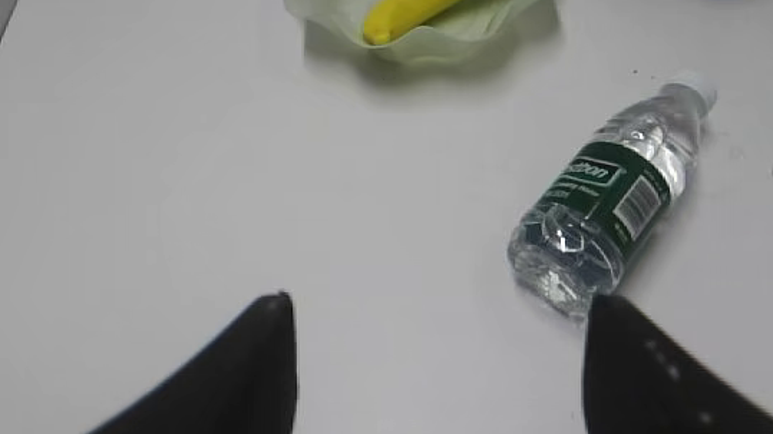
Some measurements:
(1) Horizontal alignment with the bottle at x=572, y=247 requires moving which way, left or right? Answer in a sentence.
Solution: The lateral correction needed for the bottle at x=572, y=247 is to the right.
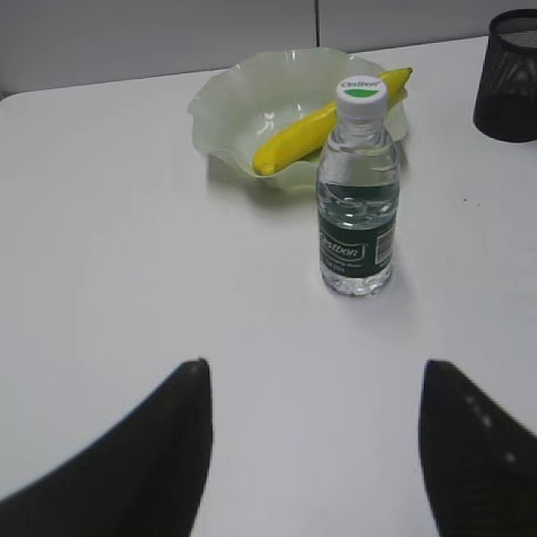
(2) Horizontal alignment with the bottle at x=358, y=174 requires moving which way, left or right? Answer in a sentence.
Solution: The lateral correction needed for the bottle at x=358, y=174 is to the right.
